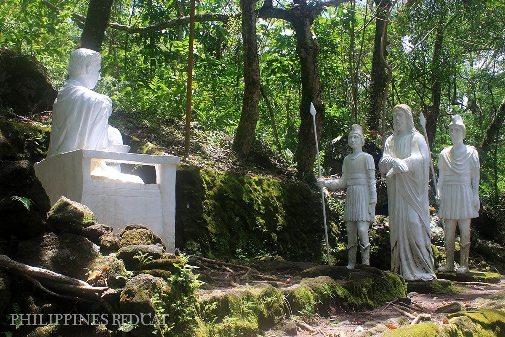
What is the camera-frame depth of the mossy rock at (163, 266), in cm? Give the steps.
Opposite edges: (140, 266), (176, 269)
Actual span parallel to the image plane ≈ 27.2 cm
Apparent span = sqrt((176 - 140)^2 + (269 - 266)^2) = 36 px
Focal length ≈ 460 px
Distance = focal length * actual span / apparent span = 460 * 27.2 / 36 = 347.6 cm
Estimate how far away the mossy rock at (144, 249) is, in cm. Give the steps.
Opposite edges: (116, 257), (163, 252)
Actual span parallel to the image plane ≈ 36.2 cm
Apparent span = sqrt((163 - 116)^2 + (257 - 252)^2) = 47 px
Distance = focal length * actual span / apparent span = 460 * 36.2 / 47 = 354.3 cm
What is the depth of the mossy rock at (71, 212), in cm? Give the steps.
Opposite edges: (47, 218), (96, 219)
Actual span parallel to the image plane ≈ 38.6 cm
Apparent span = sqrt((96 - 47)^2 + (219 - 218)^2) = 49 px
Distance = focal length * actual span / apparent span = 460 * 38.6 / 49 = 362.4 cm
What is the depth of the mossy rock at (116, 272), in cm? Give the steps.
Opposite edges: (109, 287), (129, 270)
Actual span parallel to the image plane ≈ 18.3 cm
Apparent span = sqrt((129 - 109)^2 + (287 - 270)^2) = 26 px
Distance = focal length * actual span / apparent span = 460 * 18.3 / 26 = 323.8 cm
